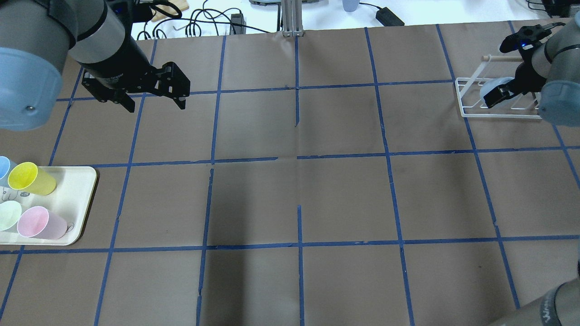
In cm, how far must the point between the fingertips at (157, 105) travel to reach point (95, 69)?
16.3
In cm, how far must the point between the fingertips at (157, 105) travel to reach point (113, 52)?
17.9
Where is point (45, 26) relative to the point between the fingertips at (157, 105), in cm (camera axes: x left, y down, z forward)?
-2.3, -1.7, -28.6
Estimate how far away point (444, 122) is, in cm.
90.4
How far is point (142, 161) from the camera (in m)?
0.905
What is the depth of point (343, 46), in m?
1.043
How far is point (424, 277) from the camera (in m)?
0.740
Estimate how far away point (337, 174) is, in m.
0.861
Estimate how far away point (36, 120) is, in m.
0.277
